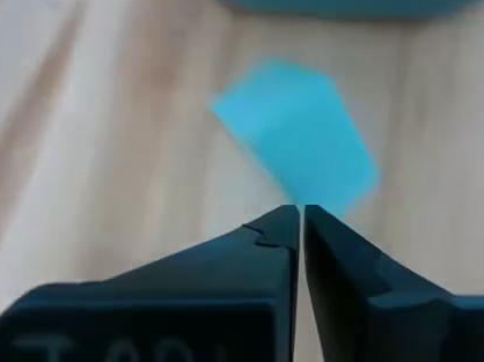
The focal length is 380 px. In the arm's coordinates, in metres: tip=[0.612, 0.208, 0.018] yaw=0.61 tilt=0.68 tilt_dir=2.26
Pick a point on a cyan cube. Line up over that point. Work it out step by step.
Cyan cube: pixel (295, 143)
Going straight down, the gripper lands at: (299, 227)
Gap right in the image ≈ -0.001 m
Gap up in the image ≈ 0.027 m
Image right, in the arm's axes = (cos(yaw), sin(yaw)) = (cos(0.61), sin(0.61)) = (0.820, 0.573)
Image up, in the arm's axes = (-sin(yaw), cos(yaw)) = (-0.573, 0.820)
Move = gap right × image right + gap up × image up = -0.001 × (0.820, 0.573) + 0.027 × (-0.573, 0.820) = (-0.016, 0.022) m
New position = tip + move = (0.612, 0.208) + (-0.016, 0.022) = (0.596, 0.230) m
Distance to move = √((-0.016)² + 0.022²) = 0.027 m
Lined up before moving (within 0.02 m)? 0.027 ≥ 0.02, so no
